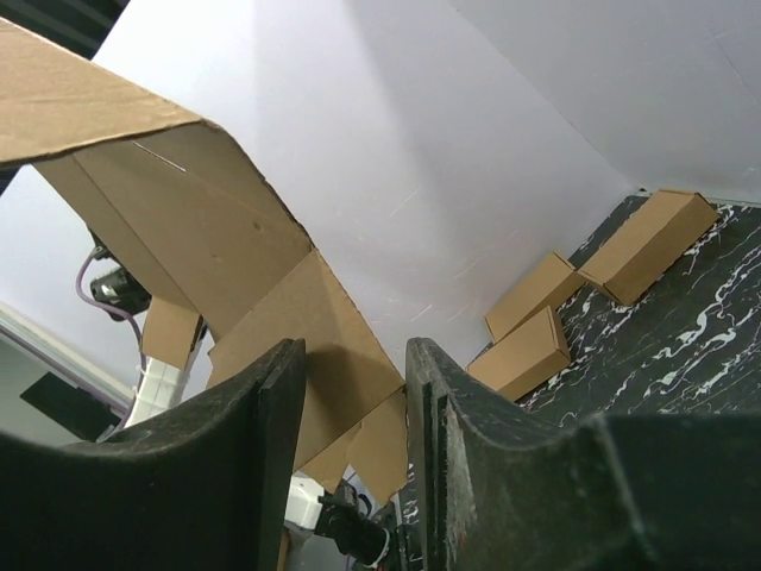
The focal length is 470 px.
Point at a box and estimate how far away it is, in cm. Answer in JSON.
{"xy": [670, 223], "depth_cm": 66.2}
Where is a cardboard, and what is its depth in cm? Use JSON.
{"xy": [532, 353], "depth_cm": 75.8}
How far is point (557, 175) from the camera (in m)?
0.927
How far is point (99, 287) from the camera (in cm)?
62.1
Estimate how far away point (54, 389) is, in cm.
104.2
